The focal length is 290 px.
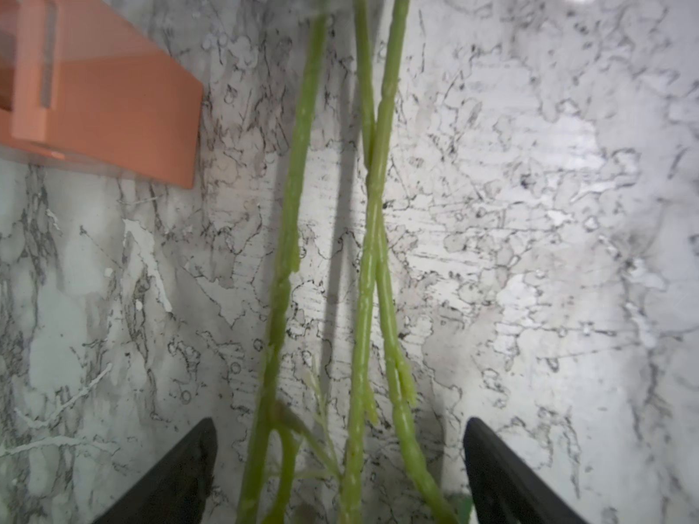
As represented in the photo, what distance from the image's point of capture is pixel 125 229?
135 mm

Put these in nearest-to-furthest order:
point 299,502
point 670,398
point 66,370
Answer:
point 670,398, point 299,502, point 66,370

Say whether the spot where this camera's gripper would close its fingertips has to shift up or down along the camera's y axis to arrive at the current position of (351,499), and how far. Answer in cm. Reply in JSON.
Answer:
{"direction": "down", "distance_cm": 3.8}

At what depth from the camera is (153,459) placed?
135 mm

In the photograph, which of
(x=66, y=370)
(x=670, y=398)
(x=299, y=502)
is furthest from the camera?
(x=66, y=370)

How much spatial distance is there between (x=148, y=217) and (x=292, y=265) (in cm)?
7.4

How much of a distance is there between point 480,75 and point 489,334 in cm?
8.5

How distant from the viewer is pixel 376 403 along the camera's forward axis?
0.12 metres

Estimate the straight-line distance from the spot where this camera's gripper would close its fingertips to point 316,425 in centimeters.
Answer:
2.9

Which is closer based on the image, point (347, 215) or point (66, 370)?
point (347, 215)

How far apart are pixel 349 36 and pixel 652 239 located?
122mm

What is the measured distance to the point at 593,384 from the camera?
4.01 inches

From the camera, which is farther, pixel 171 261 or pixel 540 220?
pixel 171 261

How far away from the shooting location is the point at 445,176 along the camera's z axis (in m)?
0.11

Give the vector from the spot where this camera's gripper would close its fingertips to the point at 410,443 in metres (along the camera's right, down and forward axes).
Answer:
(0.028, 0.013, 0.018)

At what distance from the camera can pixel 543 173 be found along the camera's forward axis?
10.3cm

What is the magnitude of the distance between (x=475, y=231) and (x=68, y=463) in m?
0.23

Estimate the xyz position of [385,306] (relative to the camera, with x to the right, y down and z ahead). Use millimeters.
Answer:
(13, 16, 112)

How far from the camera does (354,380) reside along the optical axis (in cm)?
11.4

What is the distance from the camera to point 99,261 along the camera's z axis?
5.43 inches

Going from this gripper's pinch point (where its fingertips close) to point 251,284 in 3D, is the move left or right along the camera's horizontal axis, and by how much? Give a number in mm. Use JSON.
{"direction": "left", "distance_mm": 37}

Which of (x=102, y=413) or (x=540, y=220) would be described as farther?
(x=102, y=413)

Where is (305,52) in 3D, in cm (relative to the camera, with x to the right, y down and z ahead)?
(-1.8, -7.8, 11.7)

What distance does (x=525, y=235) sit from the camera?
10.5 cm

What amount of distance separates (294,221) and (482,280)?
7.4cm

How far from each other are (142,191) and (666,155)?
199mm

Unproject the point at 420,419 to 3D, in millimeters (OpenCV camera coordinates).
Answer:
(26, 56, 112)
